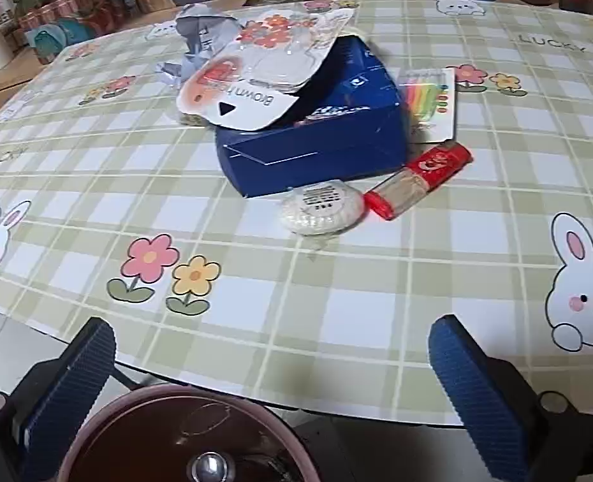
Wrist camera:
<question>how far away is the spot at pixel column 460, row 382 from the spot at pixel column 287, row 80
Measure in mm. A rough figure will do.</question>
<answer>About 256 mm</answer>
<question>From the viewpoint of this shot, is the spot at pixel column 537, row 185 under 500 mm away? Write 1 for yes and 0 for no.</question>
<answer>1</answer>
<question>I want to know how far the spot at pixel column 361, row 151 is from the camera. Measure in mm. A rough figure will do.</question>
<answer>About 245 mm</answer>
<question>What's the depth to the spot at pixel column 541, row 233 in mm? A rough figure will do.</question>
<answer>About 207 mm</answer>
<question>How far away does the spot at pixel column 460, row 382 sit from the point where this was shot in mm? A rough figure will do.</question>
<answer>About 92 mm</answer>
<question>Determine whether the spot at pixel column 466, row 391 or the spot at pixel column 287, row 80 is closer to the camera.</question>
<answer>The spot at pixel column 466, row 391</answer>
